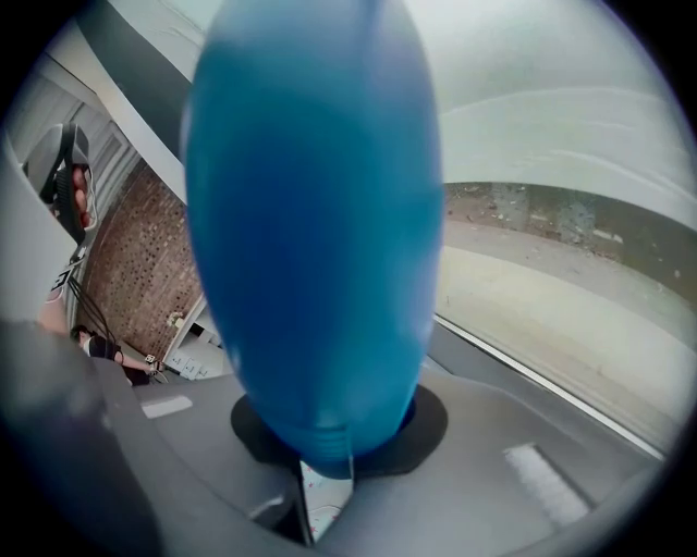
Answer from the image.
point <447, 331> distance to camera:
307 millimeters
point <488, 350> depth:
234 millimeters
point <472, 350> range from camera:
254 millimeters
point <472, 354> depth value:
250 millimeters
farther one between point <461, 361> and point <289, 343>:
point <461, 361>
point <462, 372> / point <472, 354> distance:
40 millimeters
